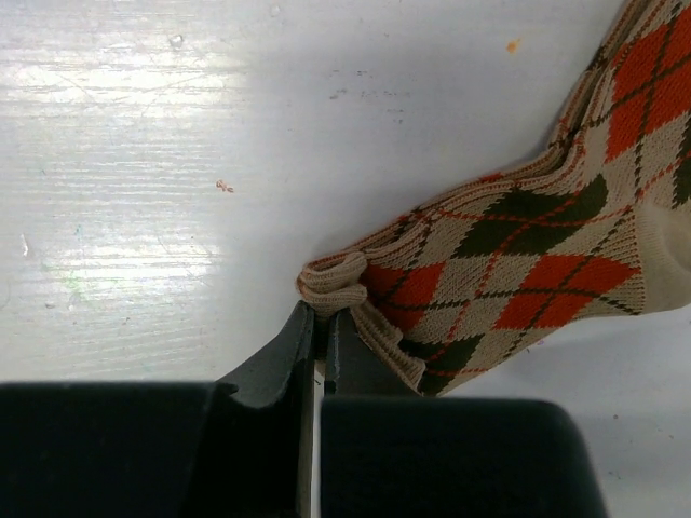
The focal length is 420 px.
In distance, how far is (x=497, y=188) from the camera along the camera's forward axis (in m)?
0.146

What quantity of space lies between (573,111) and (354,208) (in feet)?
0.271

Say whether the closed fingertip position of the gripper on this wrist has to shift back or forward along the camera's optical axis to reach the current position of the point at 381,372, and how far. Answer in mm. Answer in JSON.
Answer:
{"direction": "back", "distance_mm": 63}

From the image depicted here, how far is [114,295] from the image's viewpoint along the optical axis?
15.3 centimetres

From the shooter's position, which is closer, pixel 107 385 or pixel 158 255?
pixel 107 385

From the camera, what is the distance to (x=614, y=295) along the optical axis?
16.5cm

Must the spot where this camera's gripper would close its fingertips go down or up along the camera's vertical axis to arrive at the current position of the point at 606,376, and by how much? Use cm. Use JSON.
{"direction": "down", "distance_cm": 3.6}

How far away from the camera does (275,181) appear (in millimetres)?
146

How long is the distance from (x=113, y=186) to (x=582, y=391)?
0.709 ft

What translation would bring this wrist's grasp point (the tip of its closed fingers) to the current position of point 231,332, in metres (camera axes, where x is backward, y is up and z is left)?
(-0.014, -0.010, 0.038)

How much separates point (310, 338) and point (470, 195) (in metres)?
0.078

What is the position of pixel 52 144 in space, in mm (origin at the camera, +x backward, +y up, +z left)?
(-133, 37, 93)

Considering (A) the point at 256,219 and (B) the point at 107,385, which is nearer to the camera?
(B) the point at 107,385

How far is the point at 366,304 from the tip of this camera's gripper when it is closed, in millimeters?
15

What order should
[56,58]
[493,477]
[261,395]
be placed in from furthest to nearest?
1. [56,58]
2. [261,395]
3. [493,477]

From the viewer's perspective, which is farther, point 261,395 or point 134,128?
point 134,128

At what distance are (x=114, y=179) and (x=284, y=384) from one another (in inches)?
4.03

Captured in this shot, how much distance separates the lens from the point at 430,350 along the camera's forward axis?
0.165 metres

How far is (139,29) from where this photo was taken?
12.5 centimetres

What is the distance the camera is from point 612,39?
0.141 m

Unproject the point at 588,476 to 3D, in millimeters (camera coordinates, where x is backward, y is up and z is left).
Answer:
(-32, -16, -19)

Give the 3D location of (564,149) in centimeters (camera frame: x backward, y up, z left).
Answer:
(-14.6, 3.9, -7.7)

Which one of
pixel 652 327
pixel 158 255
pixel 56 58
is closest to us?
pixel 56 58

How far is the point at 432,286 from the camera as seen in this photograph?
155 mm

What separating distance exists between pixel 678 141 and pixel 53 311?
232 millimetres

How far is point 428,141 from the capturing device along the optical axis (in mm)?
147
